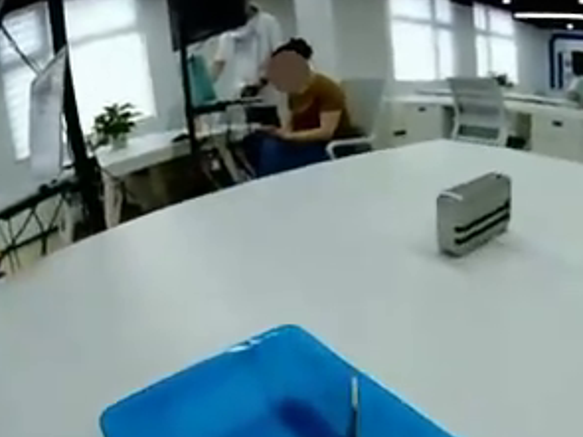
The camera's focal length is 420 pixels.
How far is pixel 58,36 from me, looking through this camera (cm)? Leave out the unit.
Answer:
74
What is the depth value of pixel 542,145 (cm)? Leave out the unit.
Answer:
221
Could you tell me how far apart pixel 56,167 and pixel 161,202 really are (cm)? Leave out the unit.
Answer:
203
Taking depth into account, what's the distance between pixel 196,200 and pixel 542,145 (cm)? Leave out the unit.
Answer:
225
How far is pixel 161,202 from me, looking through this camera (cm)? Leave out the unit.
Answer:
267
